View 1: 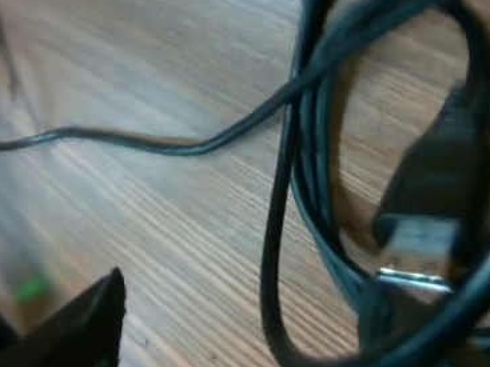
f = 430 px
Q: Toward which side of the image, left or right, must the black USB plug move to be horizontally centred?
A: left
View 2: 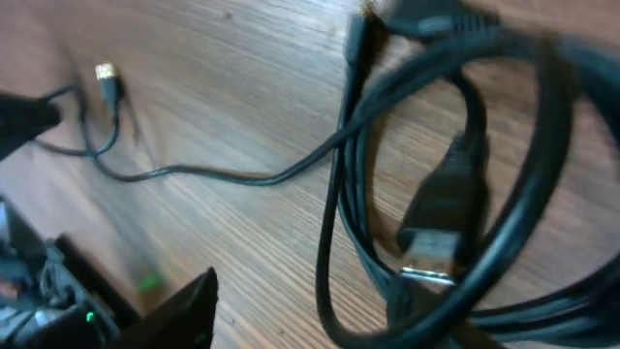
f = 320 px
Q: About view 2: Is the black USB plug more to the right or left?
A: right
